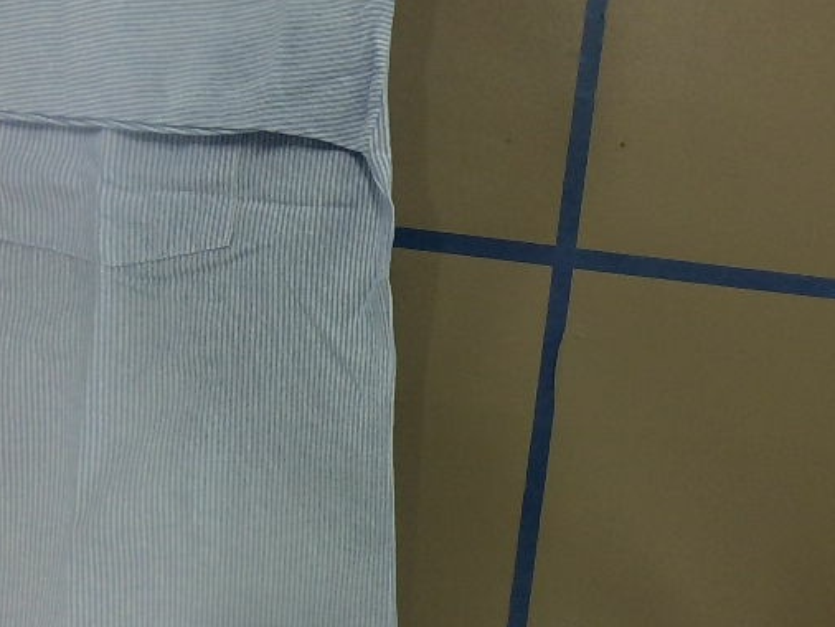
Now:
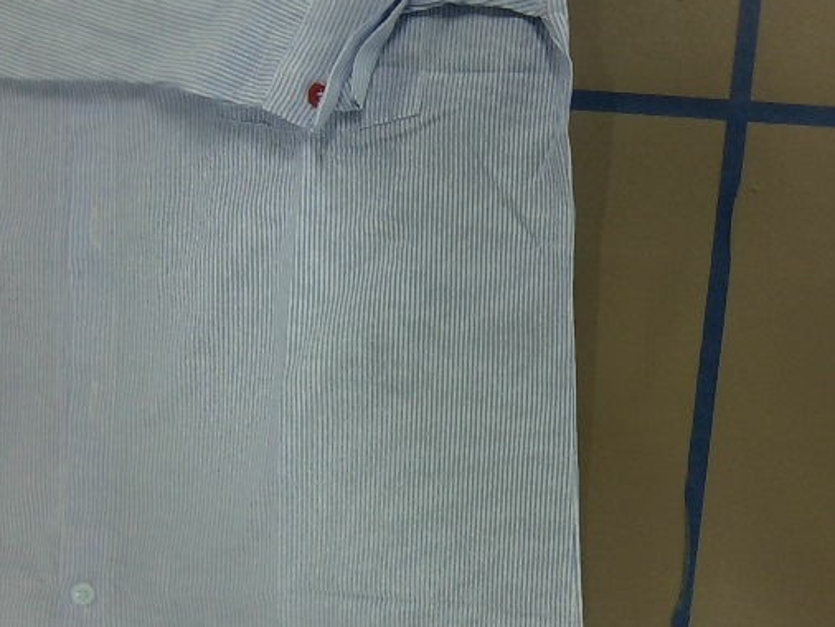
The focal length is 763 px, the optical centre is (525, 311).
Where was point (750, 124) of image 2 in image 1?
[575, 271]
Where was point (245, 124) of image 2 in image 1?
[33, 251]
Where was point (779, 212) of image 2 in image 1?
[602, 359]
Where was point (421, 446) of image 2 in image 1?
[229, 597]
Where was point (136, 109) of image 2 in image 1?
out of view
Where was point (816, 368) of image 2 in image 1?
[635, 514]
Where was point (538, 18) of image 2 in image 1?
[360, 154]
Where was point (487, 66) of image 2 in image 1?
[305, 200]
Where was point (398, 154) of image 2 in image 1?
[206, 286]
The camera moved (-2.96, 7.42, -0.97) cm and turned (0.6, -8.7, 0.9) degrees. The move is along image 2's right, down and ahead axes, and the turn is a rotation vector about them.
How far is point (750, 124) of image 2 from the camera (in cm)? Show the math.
In image 1: (575, 271)
Lens distortion: small
With the camera's turn undone = (575, 271) rotated by (-0.6, 8.7, -0.9) degrees = (693, 277)
Parallax in y = 277 - 124 = 153 px
Pixels from centre = 277 - 311 = -34 px
Depth = (focal length * move down - pixels from centre * move ahead) / parallax = (763 * 7.42 - (-34) * (-0.97)) / 153 = (5661.46 - 32.98) / 153 = 5628.48 / 153 = 36.8 cm
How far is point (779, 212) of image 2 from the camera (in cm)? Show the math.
In image 1: (602, 359)
Lens distortion: small
With the camera's turn undone = (602, 359) rotated by (-0.6, 8.7, -0.9) degrees = (723, 366)
Parallax in y = 366 - 212 = 154 px
Pixels from centre = 366 - 311 = 55 px
Depth = (focal length * move down - pixels from centre * move ahead) / parallax = (763 * 7.42 - 55 * (-0.97)) / 154 = (5661.46 - (-53.35)) / 154 = 5714.81 / 154 = 37.1 cm
